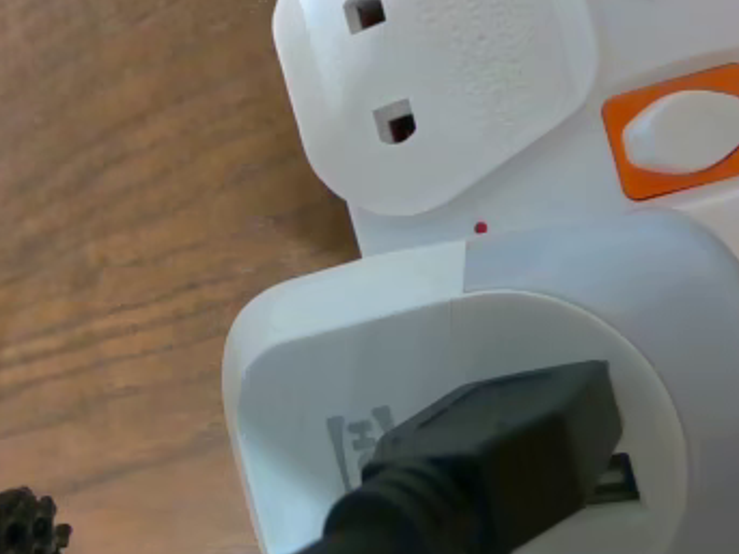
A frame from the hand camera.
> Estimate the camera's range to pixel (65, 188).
~6.7 in
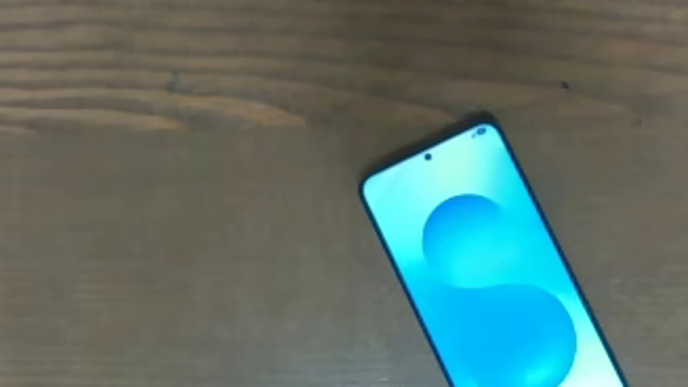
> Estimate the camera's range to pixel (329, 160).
~13.5 in
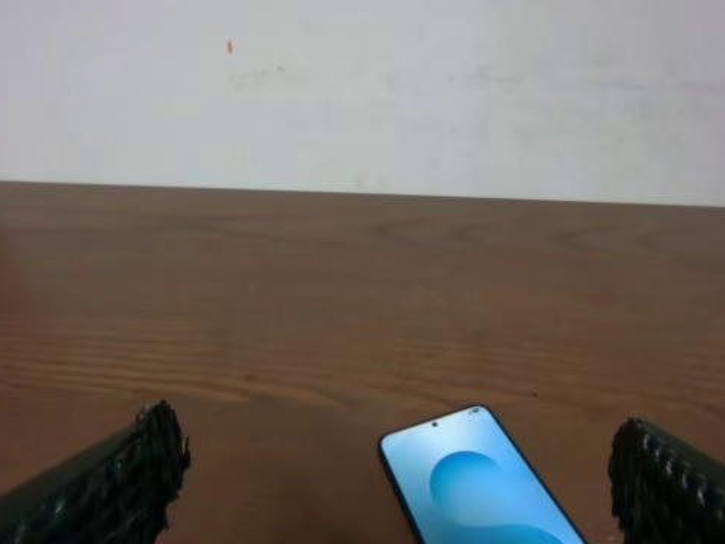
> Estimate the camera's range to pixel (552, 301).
~16.4 in
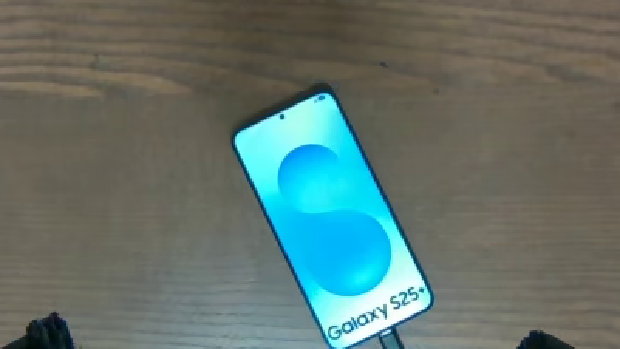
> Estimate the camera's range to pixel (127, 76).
~13.2 in
